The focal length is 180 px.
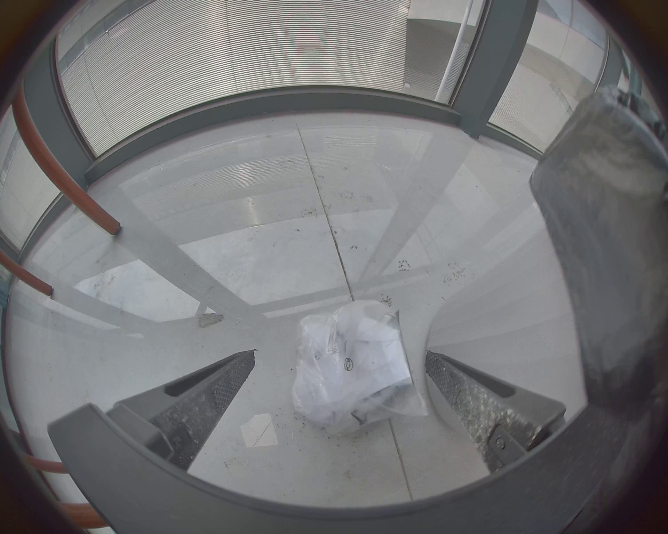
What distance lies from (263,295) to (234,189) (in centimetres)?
17.5

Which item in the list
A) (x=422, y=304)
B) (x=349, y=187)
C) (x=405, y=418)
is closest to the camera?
(x=405, y=418)

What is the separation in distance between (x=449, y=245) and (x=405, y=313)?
0.127 meters

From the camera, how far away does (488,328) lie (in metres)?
0.176

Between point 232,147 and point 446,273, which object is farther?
point 232,147

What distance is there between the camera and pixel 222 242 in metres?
0.198

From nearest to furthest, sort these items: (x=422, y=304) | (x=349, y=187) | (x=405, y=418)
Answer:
(x=405, y=418) < (x=422, y=304) < (x=349, y=187)

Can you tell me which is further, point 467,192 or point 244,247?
point 467,192

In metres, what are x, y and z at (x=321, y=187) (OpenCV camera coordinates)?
(-0.018, -0.118, 0.253)

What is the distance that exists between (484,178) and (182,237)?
619 mm

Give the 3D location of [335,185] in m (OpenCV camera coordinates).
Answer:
(0.002, -0.122, 0.257)

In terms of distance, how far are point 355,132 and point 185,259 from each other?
0.405 meters

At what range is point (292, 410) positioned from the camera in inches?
5.29

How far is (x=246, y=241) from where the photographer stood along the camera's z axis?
0.203 m

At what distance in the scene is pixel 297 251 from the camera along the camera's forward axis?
0.666ft

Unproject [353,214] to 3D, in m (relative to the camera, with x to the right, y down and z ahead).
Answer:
(0.026, -0.071, 0.235)

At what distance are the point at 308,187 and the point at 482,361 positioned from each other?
31.8 centimetres

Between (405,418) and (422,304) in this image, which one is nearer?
(405,418)

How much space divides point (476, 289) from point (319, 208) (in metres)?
0.237

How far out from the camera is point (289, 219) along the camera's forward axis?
0.222 m

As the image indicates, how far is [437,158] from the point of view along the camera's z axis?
340 mm

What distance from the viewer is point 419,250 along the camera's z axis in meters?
0.221

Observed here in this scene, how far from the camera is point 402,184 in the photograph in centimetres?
27.7
